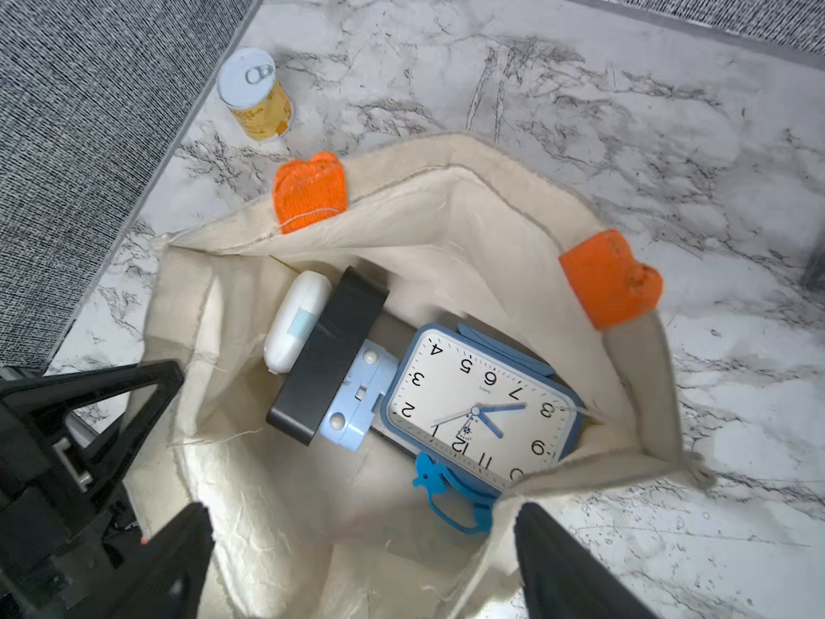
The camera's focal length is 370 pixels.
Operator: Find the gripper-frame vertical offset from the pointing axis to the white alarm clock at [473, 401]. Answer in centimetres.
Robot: 9.9 cm down.
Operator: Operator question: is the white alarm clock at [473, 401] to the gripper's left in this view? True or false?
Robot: False.
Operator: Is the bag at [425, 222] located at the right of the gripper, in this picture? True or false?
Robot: True.
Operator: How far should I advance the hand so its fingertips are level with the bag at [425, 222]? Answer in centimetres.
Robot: 15.8 cm.
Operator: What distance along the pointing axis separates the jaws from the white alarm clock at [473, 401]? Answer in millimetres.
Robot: 176 mm.
